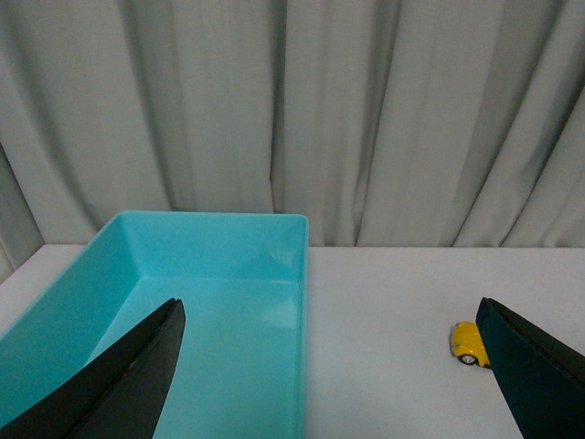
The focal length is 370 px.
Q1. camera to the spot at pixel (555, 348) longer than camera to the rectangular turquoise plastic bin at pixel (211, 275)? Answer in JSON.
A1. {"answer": false}

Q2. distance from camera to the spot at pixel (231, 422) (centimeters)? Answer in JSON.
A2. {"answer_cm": 33.0}

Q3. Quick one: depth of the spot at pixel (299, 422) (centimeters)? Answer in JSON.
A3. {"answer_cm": 22.6}

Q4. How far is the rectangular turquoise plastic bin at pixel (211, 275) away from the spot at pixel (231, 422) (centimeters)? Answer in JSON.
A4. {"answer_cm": 20.5}

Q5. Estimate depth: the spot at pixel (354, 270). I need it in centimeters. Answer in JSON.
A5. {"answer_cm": 52.3}

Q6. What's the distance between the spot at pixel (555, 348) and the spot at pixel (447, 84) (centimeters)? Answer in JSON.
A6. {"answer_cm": 41.5}

